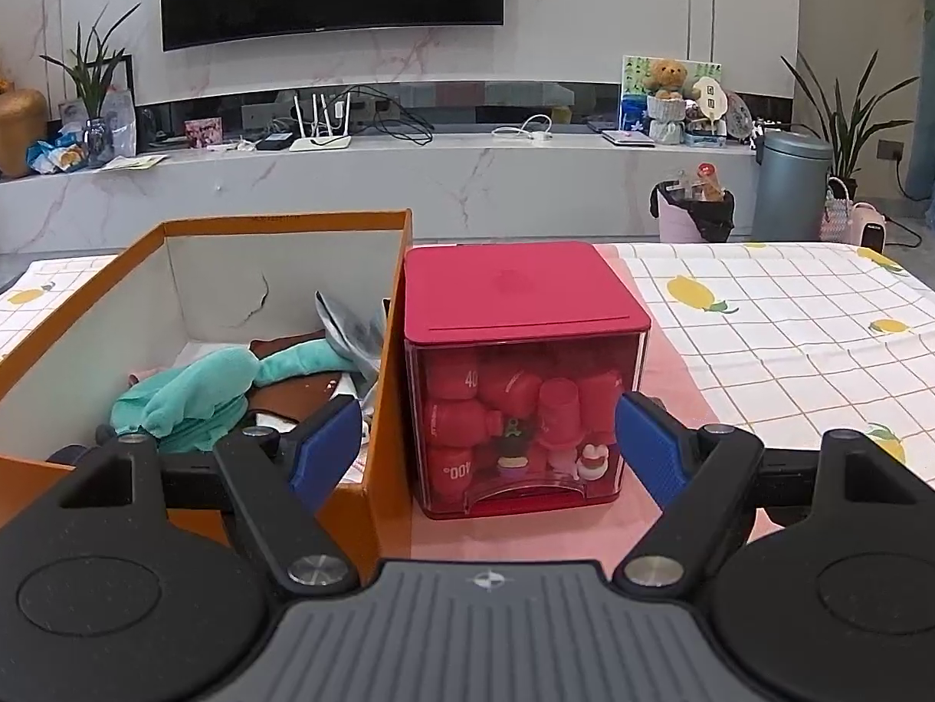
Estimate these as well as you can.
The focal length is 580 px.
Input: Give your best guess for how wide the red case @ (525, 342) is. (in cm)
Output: 11.3 centimetres
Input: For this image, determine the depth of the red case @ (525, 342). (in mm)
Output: 256 millimetres
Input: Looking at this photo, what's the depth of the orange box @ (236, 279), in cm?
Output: 42.8 centimetres
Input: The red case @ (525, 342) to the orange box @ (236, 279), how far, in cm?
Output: 27.9 centimetres
